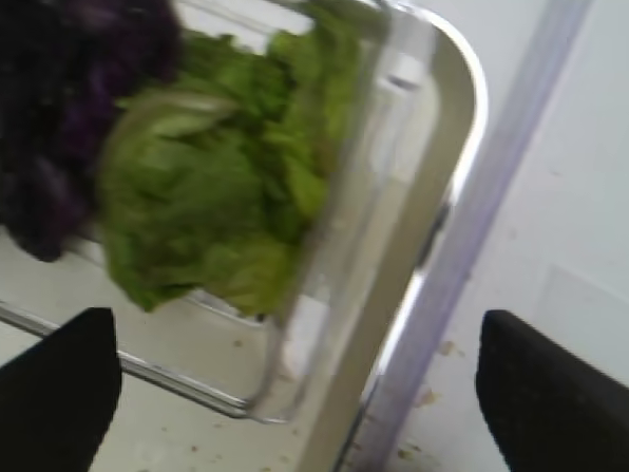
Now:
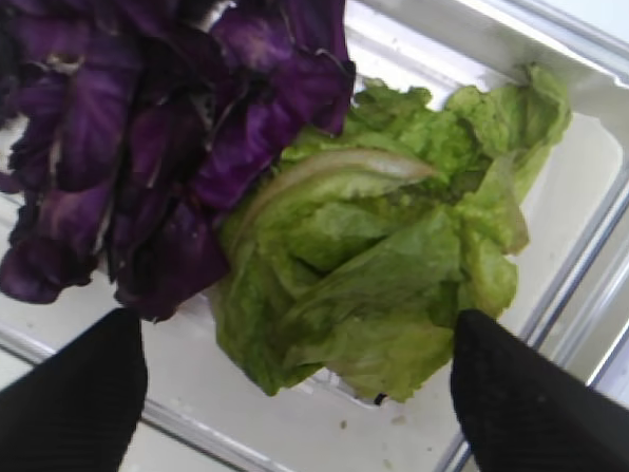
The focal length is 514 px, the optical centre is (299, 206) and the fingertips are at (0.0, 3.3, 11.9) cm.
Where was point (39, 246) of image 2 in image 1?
out of view
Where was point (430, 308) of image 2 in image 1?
[270, 227]
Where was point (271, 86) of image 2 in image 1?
[103, 45]
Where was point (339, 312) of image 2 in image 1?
[200, 238]
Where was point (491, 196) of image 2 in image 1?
[295, 124]
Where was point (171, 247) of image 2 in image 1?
[42, 193]
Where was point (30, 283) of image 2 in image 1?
out of view
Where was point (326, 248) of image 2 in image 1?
[166, 181]
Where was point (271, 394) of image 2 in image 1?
[149, 311]
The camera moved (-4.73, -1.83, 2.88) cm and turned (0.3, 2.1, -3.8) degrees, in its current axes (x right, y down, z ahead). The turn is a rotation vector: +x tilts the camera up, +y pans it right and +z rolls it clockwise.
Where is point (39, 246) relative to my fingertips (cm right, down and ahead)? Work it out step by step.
Match in image 1: out of view, so can't triangulate
Estimated depth: about 15.6 cm
Right of the camera = (x - centre x) * depth / focal length = (39 - 299) * 15.6 / 514 = -7.9 cm
Down from the camera = (y - centre y) * depth / focal length = (246 - 206) * 15.6 / 514 = 1.2 cm
Offset = (right, down, depth) - fingertips = (-7.9, 1.2, 15.6) - (0.0, 3.3, 11.9) = (-7.9, -2.1, 3.7) cm
Between the fingers? no
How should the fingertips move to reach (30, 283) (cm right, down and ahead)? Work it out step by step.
Match in image 1: out of view, so can't triangulate
Estimated depth: about 14.9 cm
Right of the camera = (x - centre x) * depth / focal length = (30 - 299) * 14.9 / 514 = -7.8 cm
Down from the camera = (y - centre y) * depth / focal length = (283 - 206) * 14.9 / 514 = 2.2 cm
Offset = (right, down, depth) - fingertips = (-7.8, 2.2, 14.9) - (0.0, 3.3, 11.9) = (-7.8, -1.1, 3.0) cm
Between the fingers? no
